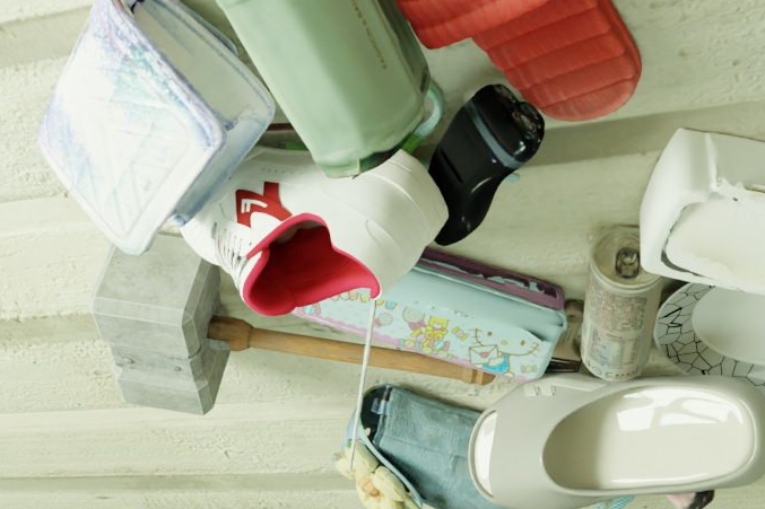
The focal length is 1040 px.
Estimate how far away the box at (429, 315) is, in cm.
80.4
